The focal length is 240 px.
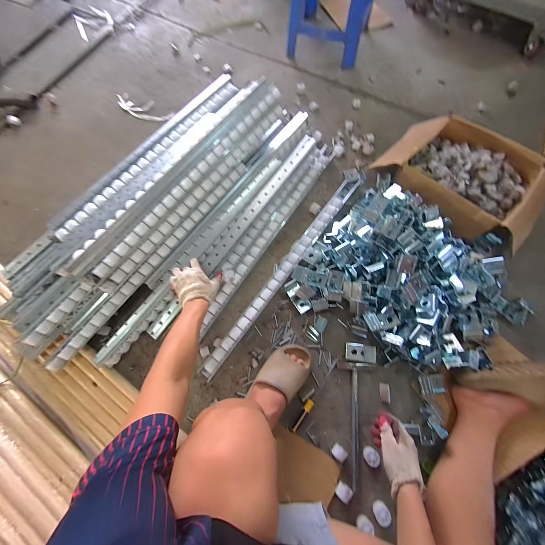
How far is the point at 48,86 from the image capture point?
3.511ft

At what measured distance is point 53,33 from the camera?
1.174 metres

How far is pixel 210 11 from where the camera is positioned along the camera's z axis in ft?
4.111

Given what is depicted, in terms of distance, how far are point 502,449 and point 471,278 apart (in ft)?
1.404

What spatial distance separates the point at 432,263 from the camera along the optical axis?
650 mm

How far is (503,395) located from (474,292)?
0.874 ft

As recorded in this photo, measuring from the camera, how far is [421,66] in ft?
3.484

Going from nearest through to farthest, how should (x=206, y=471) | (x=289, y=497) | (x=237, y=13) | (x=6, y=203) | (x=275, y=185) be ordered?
(x=206, y=471) → (x=289, y=497) → (x=275, y=185) → (x=6, y=203) → (x=237, y=13)

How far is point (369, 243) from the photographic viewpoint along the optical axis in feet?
2.270

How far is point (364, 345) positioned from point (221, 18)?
5.597 feet

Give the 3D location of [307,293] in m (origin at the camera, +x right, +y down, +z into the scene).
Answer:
(0.105, 0.062, 0.715)

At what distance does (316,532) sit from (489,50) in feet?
6.522

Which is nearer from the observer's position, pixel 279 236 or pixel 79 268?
pixel 79 268

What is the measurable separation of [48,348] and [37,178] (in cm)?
67.2

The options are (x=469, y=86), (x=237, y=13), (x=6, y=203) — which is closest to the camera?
(x=6, y=203)

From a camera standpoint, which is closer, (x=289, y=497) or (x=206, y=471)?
(x=206, y=471)

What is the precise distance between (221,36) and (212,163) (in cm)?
98.1

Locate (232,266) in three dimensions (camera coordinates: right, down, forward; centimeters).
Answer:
(-12.6, -1.9, 74.7)

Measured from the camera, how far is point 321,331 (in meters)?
0.712

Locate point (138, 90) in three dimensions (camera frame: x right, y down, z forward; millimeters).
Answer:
(-600, -818, 1069)

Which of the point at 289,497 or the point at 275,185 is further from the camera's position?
the point at 275,185

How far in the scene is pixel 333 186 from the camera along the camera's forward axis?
0.876 m

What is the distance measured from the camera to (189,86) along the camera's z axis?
1090mm
